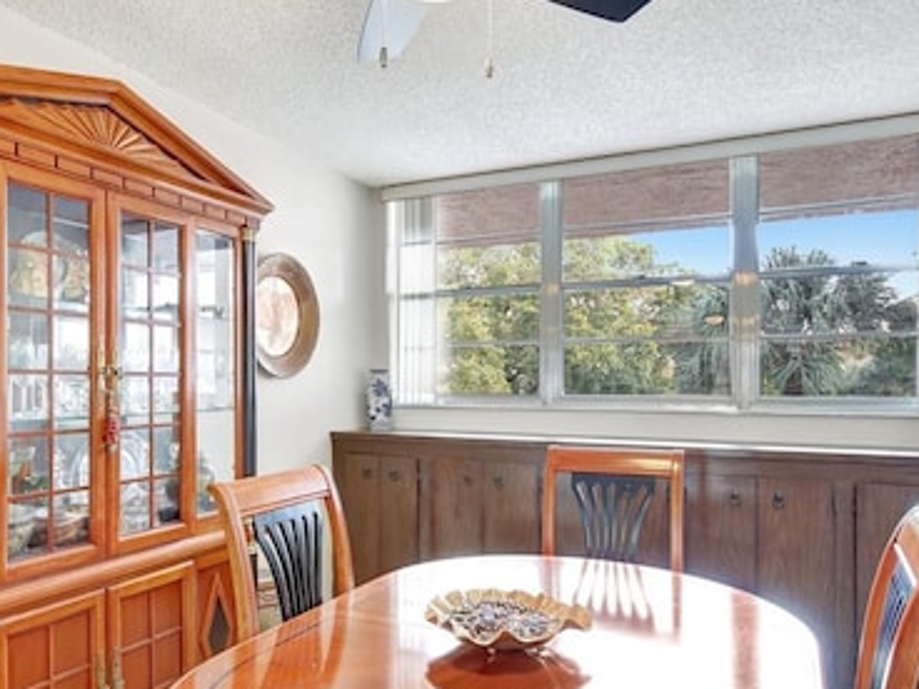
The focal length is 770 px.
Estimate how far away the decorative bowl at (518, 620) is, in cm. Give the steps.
Opposite edges: (426, 620), (592, 620)
Real span ~ 33.4 cm
Span in pixels = 592 - 426 = 166 px
Depth = focal length * real span / span in pixels = 770 * 33.4 / 166 = 154.9 cm
